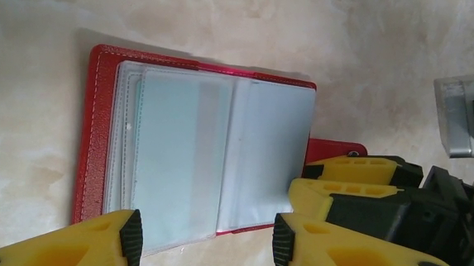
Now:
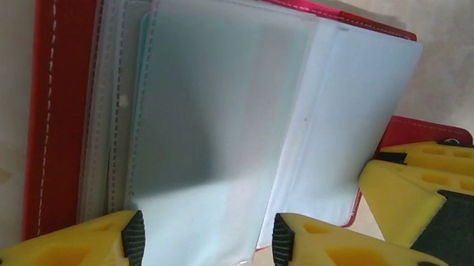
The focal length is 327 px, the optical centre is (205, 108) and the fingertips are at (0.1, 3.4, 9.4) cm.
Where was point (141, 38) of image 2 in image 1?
[137, 93]
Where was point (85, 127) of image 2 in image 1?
[109, 142]
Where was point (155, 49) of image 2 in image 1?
[144, 99]
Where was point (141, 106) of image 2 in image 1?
[139, 129]
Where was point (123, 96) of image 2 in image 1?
[129, 123]
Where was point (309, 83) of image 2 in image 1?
[236, 116]
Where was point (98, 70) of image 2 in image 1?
[116, 110]
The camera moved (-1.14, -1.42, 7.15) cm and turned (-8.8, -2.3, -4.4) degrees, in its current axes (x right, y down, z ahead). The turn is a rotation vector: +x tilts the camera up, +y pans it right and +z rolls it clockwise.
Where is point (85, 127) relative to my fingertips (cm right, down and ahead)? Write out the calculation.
In image 1: (109, 142)
Lens distortion: small
Without the rotation = (109, 142) rotated by (8.8, 2.3, 4.4) degrees = (123, 85)
Parallax in y = 85 - 127 = -42 px
Pixels from centre = 85 - 108 = -23 px
Depth = (focal length × move down - pixels from centre × move ahead) / parallax = (327 × (-1.42) - (-23) × 7.15) / (-42) = (-464.34 - (-164.45)) / (-42) = -299.89 / (-42) = 7.1 cm
Right of the camera = (x - centre x) × depth / focal length = (85 - 205) × 7.1 / 327 = -2.6 cm
Down from the camera = (y - centre y) × depth / focal length = (127 - 108) × 7.1 / 327 = 0.4 cm
From the fingertips = (right, down, depth) - fingertips = (-2.6, 0.4, 7.1) - (0.1, 3.4, 9.4) = (-2.7, -3.0, -2.3) cm
Between the fingers? no
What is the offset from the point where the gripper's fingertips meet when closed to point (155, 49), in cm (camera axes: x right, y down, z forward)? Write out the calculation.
In image 1: (144, 99)
Lens distortion: small
Without the rotation = (144, 99) rotated by (8.8, 2.3, 4.4) degrees = (159, 44)
Parallax in y = 44 - 49 = -5 px, too small to triangulate
Depth ≈ 8.0 cm
Right of the camera = (x - centre x) × depth / focal length = (155 - 205) × 8.0 / 327 = -1.2 cm
Down from the camera = (y - centre y) × depth / focal length = (49 - 108) × 8.0 / 327 = -1.4 cm
From the fingertips = (right, down, depth) - fingertips = (-1.2, -1.4, 8.0) - (0.1, 3.4, 9.4) = (-1.3, -4.8, -1.4) cm
Between the fingers? no
